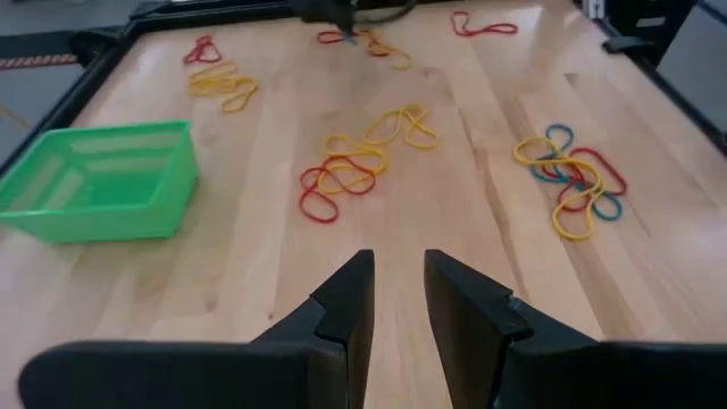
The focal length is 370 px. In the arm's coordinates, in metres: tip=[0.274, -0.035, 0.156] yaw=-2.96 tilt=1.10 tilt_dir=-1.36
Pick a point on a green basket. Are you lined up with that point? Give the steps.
Green basket: at (99, 183)
Spot straight below the gripper: below the picture
Gap right in the picture ≈ -0.306 m
Gap up in the picture ≈ 0.224 m
Picture right, in the arm's axes = (cos(yaw), sin(yaw)) = (cos(-2.96), sin(-2.96)) = (-0.984, -0.181)
Picture up, in the arm's axes = (-sin(yaw), cos(yaw)) = (0.181, -0.984)
Move = gap right × picture right + gap up × picture up = -0.306 × (-0.984, -0.181) + 0.224 × (0.181, -0.984) = (0.342, -0.165) m
Target = tip + move = (0.274, -0.035) + (0.342, -0.165) = (0.616, -0.200) m
Length of the move = √(0.342² + (-0.165)²) = 0.380 m
Lined up (within 0.02 m)? 0.380 ≥ 0.02, so no
